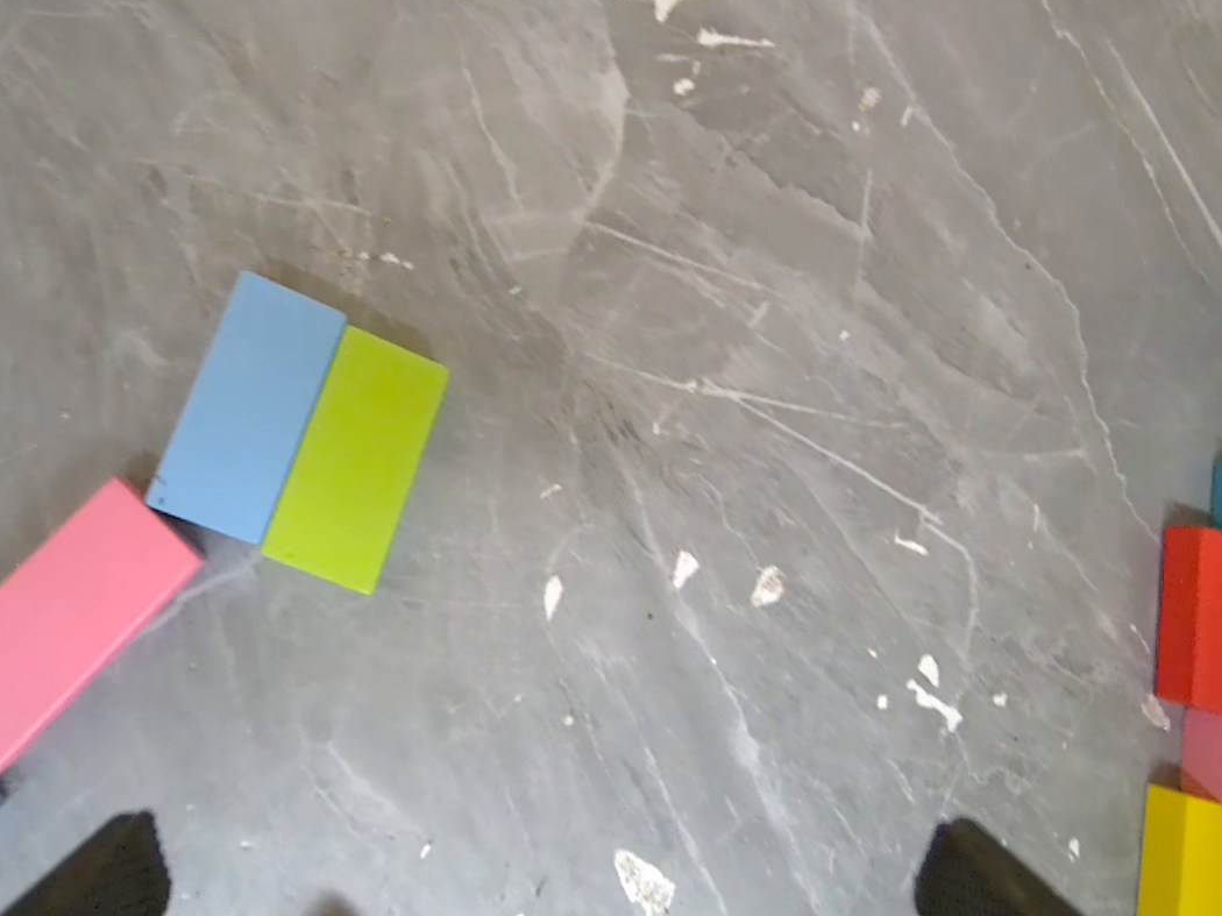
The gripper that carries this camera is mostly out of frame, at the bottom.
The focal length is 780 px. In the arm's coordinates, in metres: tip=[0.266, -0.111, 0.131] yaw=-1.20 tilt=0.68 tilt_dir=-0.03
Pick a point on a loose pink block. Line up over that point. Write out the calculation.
Loose pink block: pixel (49, 623)
Going straight down, the gripper lands at: (389, 684)
Error right in the image ~ -0.081 m
Error up in the image ~ 0.020 m
Image right, in the arm's axes = (cos(yaw), sin(yaw)) = (cos(-1.20), sin(-1.20)) = (0.362, -0.932)
Image up, in the arm's axes = (-sin(yaw), cos(yaw)) = (0.932, 0.362)
Move = error right * image right + error up * image up = -0.081 * (0.362, -0.932) + 0.020 * (0.932, 0.362) = (-0.011, 0.083) m
New position = tip + move = (0.266, -0.111) + (-0.011, 0.083) = (0.255, -0.028) m
Length of the move = sqrt((-0.011)**2 + 0.083**2) = 0.084 m
Lined up before the move (within 0.02 m)? 0.084 >= 0.02, so no
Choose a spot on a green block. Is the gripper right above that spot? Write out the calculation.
Green block: pixel (357, 456)
Going straight down, the gripper lands at: (389, 684)
Error right in the image ~ -0.012 m
Error up in the image ~ 0.057 m
Image right, in the arm's axes = (cos(yaw), sin(yaw)) = (cos(-1.20), sin(-1.20)) = (0.362, -0.932)
Image up, in the arm's axes = (-sin(yaw), cos(yaw)) = (0.932, 0.362)
Move = error right * image right + error up * image up = -0.012 * (0.362, -0.932) + 0.057 * (0.932, 0.362) = (0.049, 0.032) m
New position = tip + move = (0.266, -0.111) + (0.049, 0.032) = (0.315, -0.079) m
Length of the move = sqrt(0.049**2 + 0.032**2) = 0.059 m
Lined up (within 0.02 m)? 0.059 >= 0.02, so no
